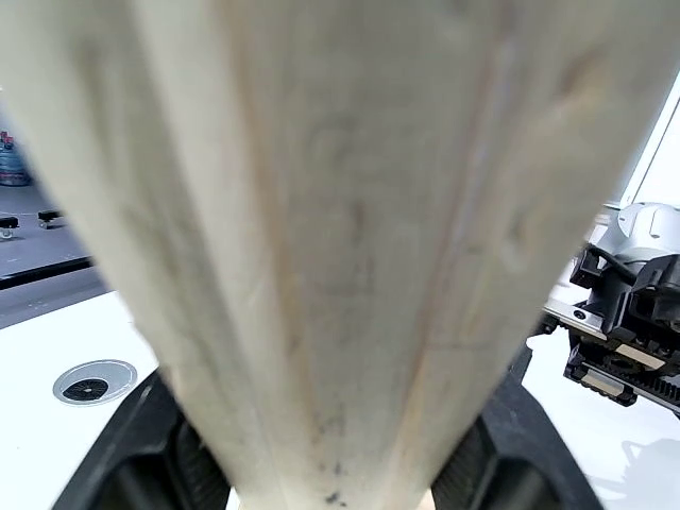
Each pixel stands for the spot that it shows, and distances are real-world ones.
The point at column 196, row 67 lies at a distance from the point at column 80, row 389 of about 0.303 m.
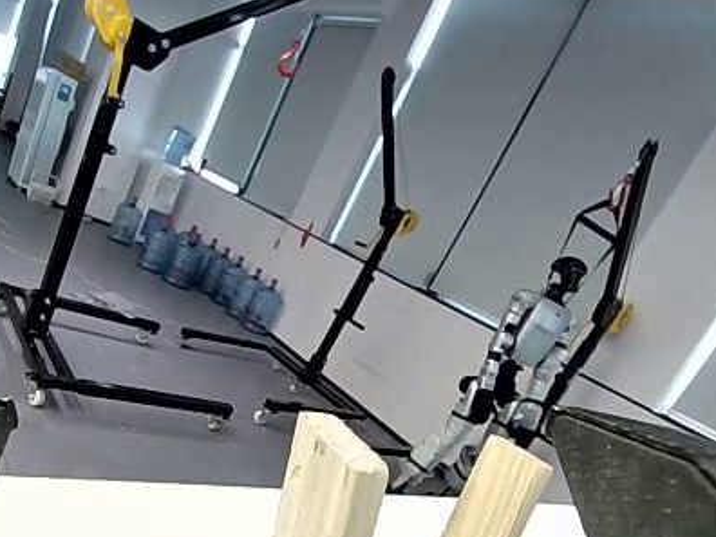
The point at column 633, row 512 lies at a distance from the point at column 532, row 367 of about 2.238 m.
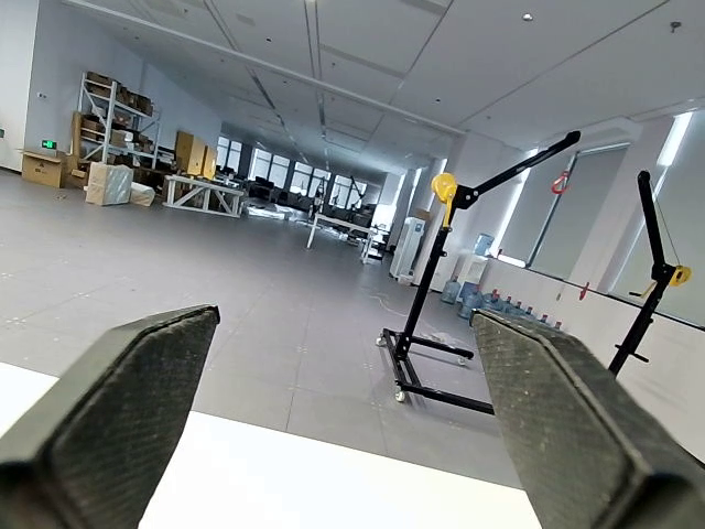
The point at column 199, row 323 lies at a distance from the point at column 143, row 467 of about 0.035 m.
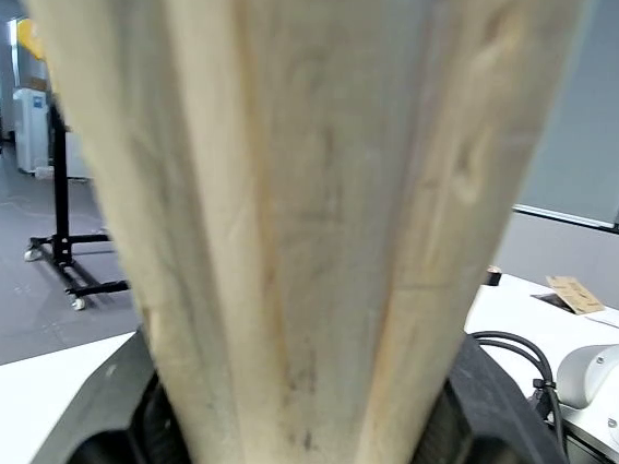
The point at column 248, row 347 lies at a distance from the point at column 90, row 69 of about 0.051 m.
